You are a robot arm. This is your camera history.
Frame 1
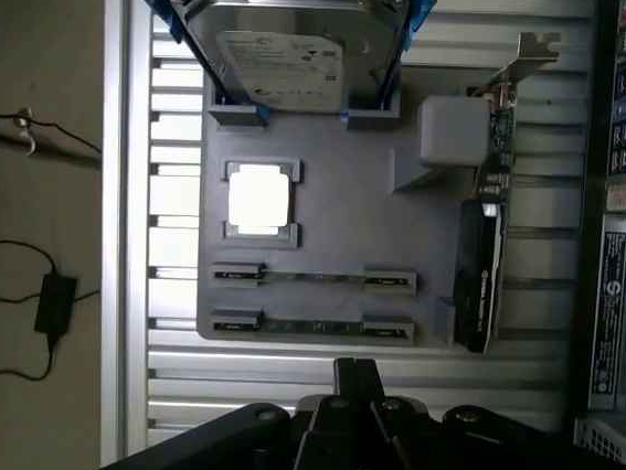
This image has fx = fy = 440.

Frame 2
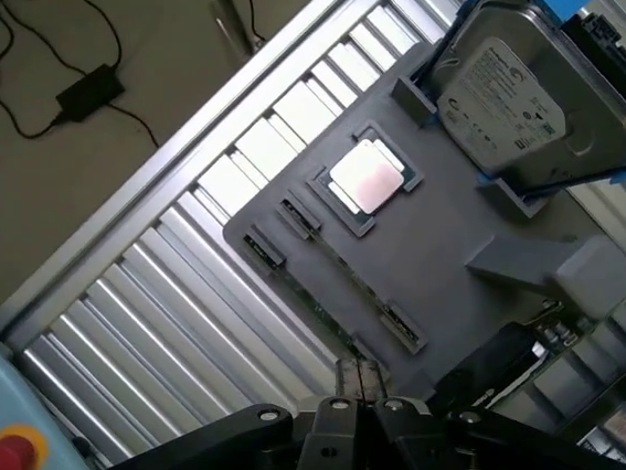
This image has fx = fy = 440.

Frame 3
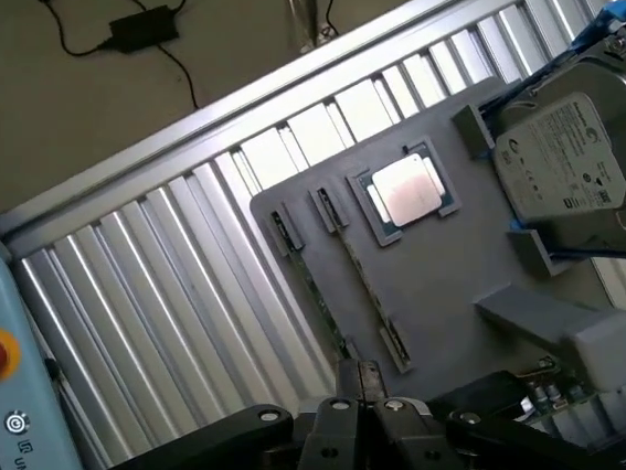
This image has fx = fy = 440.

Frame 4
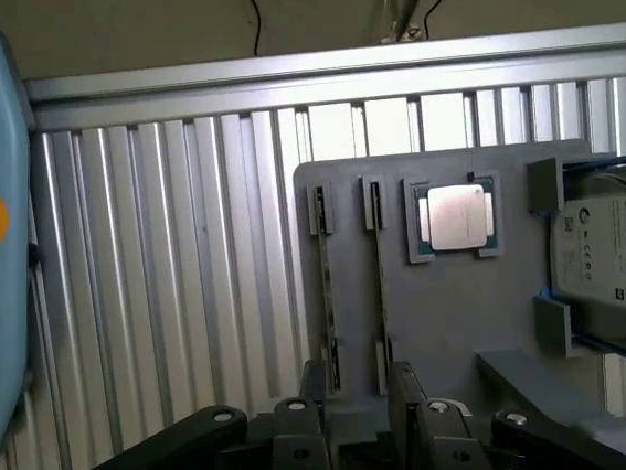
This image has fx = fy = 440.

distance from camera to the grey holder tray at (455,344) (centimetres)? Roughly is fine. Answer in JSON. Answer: {"value_cm": 30}
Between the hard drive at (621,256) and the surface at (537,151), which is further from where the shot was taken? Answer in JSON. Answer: {"value": "surface at (537,151)"}
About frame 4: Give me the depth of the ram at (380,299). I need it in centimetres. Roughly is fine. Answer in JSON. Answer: {"value_cm": 30}
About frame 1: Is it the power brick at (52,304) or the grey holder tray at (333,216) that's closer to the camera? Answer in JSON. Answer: {"value": "grey holder tray"}
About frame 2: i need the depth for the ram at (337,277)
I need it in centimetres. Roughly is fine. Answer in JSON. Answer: {"value_cm": 32}
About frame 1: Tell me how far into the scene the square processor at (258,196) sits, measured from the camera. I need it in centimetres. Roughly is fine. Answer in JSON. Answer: {"value_cm": 31}
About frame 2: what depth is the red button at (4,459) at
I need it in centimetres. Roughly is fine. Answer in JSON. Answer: {"value_cm": 27}
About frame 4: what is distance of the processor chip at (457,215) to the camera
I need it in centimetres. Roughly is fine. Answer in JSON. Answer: {"value_cm": 29}
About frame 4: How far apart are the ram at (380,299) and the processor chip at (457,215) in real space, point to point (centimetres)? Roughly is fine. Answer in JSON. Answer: {"value_cm": 8}
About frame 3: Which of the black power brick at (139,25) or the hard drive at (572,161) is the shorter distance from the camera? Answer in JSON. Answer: {"value": "hard drive"}
